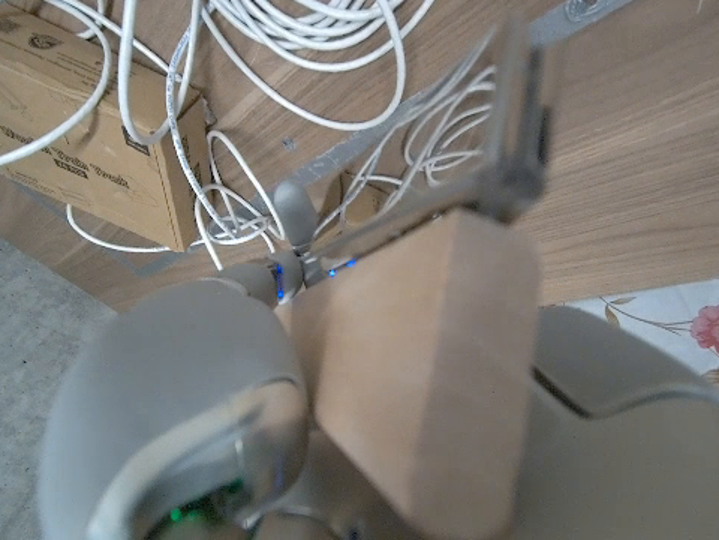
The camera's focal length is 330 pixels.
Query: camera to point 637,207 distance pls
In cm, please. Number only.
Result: 29.5
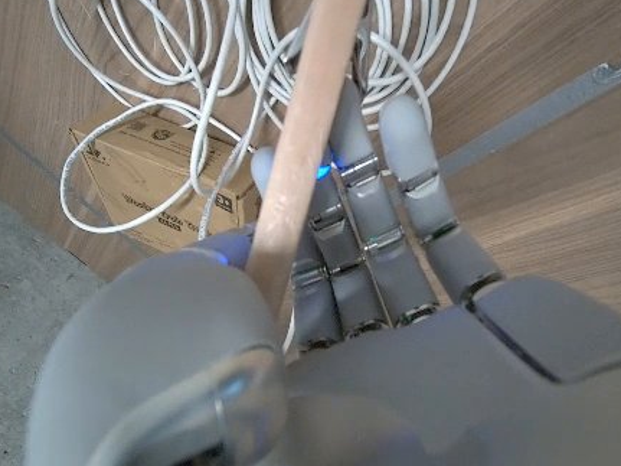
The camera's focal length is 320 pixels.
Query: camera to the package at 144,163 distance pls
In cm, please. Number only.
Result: 34.3
